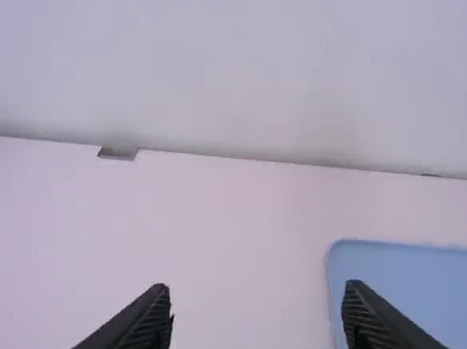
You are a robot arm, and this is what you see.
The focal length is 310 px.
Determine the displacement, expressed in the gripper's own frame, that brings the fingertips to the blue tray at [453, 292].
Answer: 26.2 cm to the right; 23.9 cm down; 24.2 cm forward
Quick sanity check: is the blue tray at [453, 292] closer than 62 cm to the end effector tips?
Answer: yes
